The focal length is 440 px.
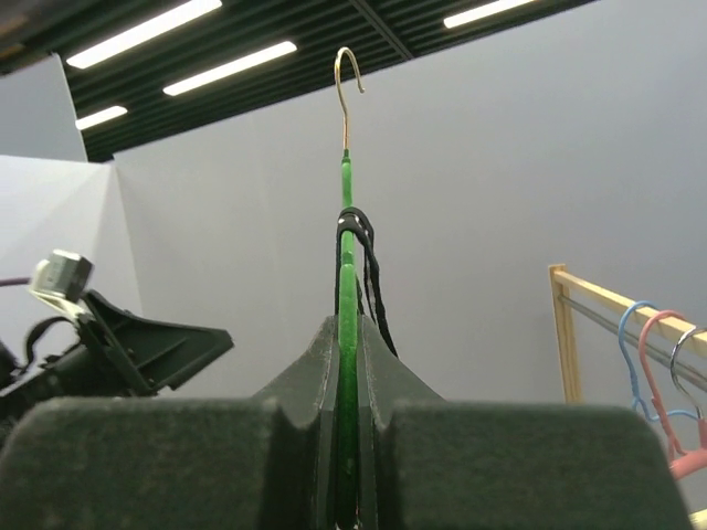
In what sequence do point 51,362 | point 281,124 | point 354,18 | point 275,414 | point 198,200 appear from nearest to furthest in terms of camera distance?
1. point 275,414
2. point 51,362
3. point 281,124
4. point 198,200
5. point 354,18

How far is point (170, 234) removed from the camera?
98.7 cm

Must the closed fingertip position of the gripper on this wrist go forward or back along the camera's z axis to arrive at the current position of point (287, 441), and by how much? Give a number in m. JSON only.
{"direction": "back", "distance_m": 0.107}

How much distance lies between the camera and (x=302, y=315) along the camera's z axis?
0.885 metres

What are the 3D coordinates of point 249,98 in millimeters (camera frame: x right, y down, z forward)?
(-881, -1438, 3631)

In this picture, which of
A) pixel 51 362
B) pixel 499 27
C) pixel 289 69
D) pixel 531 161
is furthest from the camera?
pixel 289 69

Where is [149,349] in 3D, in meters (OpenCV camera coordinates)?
(-0.169, 0.066, 0.357)

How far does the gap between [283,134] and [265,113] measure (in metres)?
0.059

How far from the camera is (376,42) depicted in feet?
10.005

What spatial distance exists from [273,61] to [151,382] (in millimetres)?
3269

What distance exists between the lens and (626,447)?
0.032 m

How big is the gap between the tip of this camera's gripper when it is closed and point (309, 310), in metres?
0.736

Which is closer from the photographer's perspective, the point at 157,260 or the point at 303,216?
the point at 303,216

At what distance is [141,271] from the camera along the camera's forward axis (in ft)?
3.371

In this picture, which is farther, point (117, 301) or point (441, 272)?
point (117, 301)

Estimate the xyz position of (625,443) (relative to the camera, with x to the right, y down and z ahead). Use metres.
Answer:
(0.020, 0.013, 0.032)

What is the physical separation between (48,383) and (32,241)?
0.639 metres

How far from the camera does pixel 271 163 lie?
873 millimetres

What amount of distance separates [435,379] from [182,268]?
0.607 metres

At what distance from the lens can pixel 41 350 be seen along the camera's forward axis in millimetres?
832

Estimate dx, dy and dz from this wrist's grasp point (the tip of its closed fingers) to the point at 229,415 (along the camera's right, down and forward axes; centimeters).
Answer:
(-0.8, -0.8, -11.6)

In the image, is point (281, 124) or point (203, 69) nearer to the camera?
point (281, 124)

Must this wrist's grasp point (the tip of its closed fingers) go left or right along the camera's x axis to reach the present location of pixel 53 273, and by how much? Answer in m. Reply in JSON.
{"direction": "left", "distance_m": 0.261}

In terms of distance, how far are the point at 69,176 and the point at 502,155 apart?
89.0 cm

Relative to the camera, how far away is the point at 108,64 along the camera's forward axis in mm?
2950

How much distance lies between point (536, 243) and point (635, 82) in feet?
0.877

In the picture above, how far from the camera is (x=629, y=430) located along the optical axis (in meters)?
0.033
